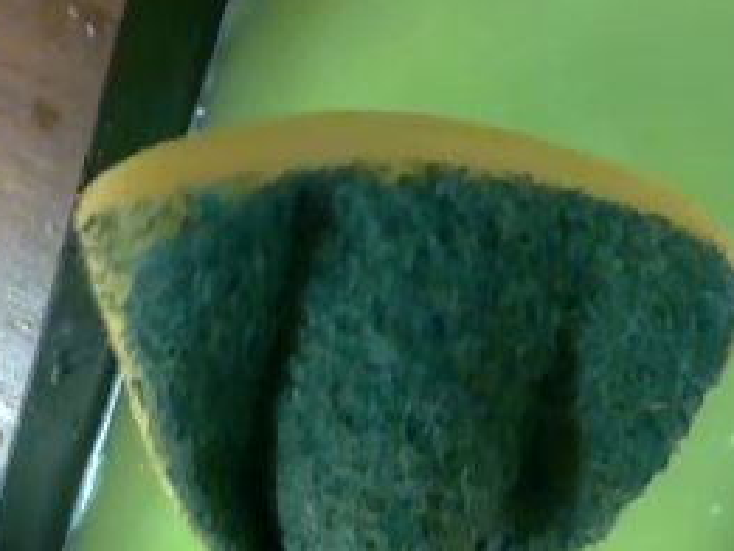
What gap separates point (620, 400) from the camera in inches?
3.28

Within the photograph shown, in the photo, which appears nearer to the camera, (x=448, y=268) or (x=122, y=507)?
(x=448, y=268)

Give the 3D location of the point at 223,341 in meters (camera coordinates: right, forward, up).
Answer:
(-0.012, 0.079, -0.006)

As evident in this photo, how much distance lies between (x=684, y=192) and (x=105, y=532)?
16.9 centimetres

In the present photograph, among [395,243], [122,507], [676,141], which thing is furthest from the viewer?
[122,507]

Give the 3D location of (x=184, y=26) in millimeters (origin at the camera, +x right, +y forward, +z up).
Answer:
(-39, 201, 53)

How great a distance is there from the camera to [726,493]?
206 mm

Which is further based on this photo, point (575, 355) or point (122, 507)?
point (122, 507)

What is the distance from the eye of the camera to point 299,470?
0.08 m

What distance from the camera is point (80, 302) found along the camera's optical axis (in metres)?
0.21

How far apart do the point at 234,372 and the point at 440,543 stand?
0.02 m

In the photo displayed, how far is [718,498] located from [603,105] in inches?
3.68

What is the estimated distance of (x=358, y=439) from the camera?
0.08m

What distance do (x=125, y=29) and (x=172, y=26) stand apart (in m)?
0.01

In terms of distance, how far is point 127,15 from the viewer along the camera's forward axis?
18.6 centimetres

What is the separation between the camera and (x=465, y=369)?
0.08 meters

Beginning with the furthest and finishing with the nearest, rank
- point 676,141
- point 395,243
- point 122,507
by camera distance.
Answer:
point 122,507 > point 676,141 > point 395,243

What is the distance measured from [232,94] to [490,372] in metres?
0.15

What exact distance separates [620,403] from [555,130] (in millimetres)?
127

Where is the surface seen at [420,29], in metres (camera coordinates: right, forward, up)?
(0.012, 0.204, 0.053)

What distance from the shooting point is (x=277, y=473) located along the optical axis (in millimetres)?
80

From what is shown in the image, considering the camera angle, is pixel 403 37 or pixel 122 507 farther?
pixel 122 507

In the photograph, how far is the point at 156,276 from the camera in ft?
0.25
